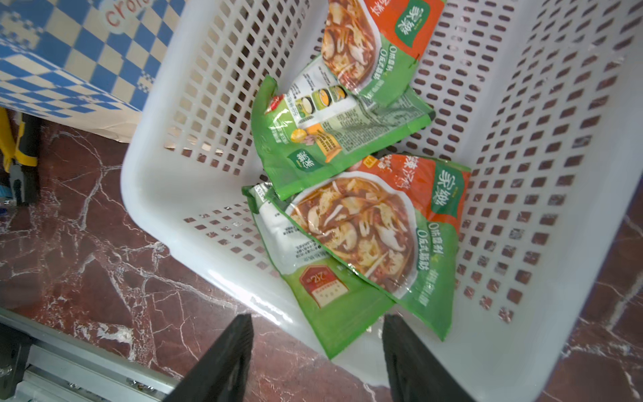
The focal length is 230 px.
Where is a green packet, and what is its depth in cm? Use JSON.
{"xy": [342, 305], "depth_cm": 13.2}
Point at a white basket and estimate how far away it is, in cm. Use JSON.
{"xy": [527, 78], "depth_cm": 17.6}
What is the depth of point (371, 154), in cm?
21.0
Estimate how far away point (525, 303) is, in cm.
10.9
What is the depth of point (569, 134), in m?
0.126
